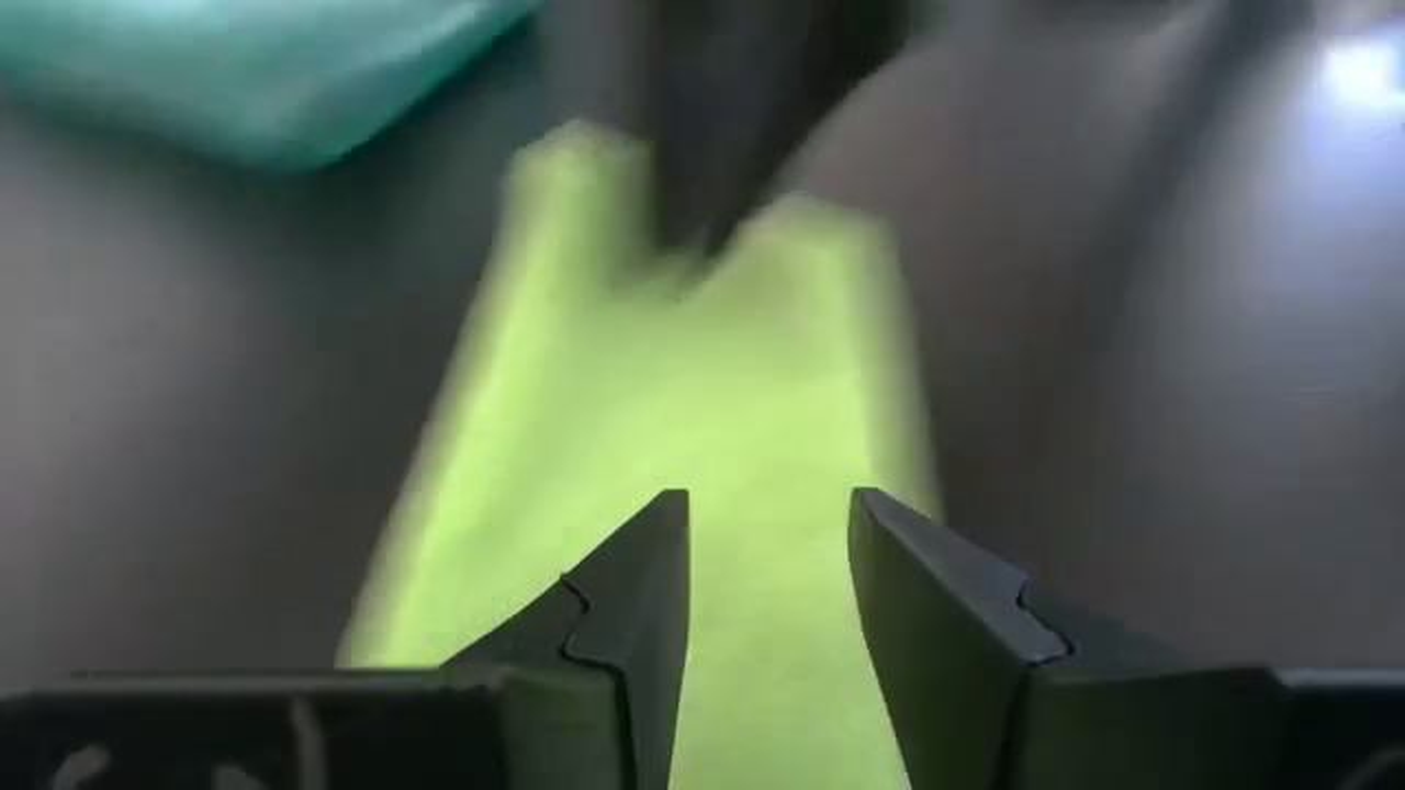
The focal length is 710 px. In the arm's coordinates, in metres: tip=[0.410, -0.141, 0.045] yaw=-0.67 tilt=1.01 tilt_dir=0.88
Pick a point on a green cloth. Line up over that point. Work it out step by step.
Green cloth: pixel (646, 380)
Where the gripper would land: (756, 617)
Gap right in the image ≈ -0.025 m
Gap up in the image ≈ 0.061 m
Image right, in the arm's axes = (cos(yaw), sin(yaw)) = (cos(-0.67), sin(-0.67)) = (0.784, -0.621)
Image up, in the arm's axes = (-sin(yaw), cos(yaw)) = (0.621, 0.784)
Move = gap right × image right + gap up × image up = -0.025 × (0.784, -0.621) + 0.061 × (0.621, 0.784) = (0.018, 0.063) m
New position = tip + move = (0.410, -0.141) + (0.018, 0.063) = (0.428, -0.078) m
Distance to move = √(0.018² + 0.063²) = 0.066 m
Already lined up (within 0.02 m)? 0.066 ≥ 0.02, so no
